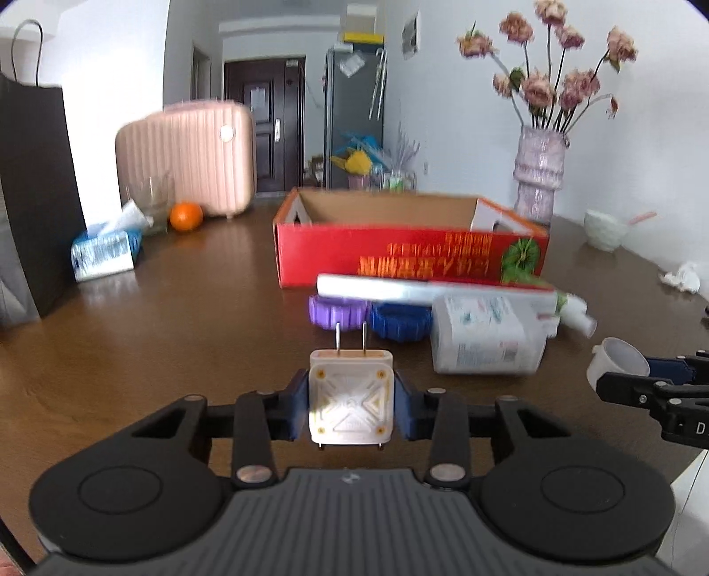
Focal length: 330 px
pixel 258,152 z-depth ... 436 cm
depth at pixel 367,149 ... 254 cm
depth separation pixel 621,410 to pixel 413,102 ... 189 cm
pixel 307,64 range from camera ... 383 cm
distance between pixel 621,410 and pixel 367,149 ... 269 cm
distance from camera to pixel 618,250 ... 58 cm
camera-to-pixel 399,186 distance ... 208 cm
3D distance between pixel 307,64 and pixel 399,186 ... 326 cm
